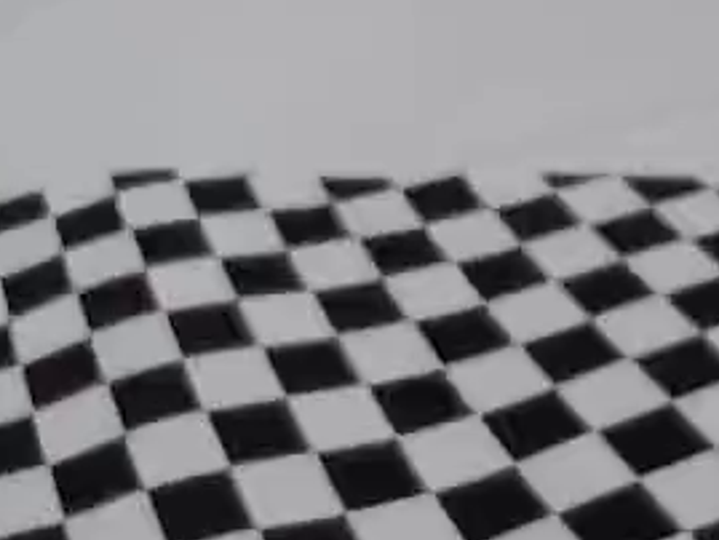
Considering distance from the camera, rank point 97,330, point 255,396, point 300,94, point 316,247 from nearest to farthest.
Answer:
point 255,396 < point 97,330 < point 316,247 < point 300,94

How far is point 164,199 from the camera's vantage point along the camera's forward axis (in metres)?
0.41

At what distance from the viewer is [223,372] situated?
0.35m

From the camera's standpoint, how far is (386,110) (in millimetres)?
457

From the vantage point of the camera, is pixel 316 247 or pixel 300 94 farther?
pixel 300 94

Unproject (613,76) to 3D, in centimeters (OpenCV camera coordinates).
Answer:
(8.1, -6.2, 46.5)

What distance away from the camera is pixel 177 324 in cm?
36.2

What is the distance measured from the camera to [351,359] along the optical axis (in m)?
0.35

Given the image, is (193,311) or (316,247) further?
(316,247)

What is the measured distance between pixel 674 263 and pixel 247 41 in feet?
0.64

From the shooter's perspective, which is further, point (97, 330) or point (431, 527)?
point (97, 330)

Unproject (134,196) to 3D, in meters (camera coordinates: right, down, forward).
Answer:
(-0.065, -0.020, 0.413)

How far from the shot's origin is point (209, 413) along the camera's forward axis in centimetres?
33.4

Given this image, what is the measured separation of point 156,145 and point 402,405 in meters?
0.15

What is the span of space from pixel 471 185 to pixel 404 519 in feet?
0.45

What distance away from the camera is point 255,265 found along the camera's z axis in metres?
0.38

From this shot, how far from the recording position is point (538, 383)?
1.119ft

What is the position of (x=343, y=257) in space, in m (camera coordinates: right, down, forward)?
(-0.004, -0.003, 0.389)

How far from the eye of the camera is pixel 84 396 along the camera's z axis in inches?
13.48

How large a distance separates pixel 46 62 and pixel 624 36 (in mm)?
204

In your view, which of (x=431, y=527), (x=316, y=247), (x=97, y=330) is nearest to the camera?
(x=431, y=527)

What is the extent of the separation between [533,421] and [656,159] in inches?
4.82

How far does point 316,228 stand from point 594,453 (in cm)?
11.7
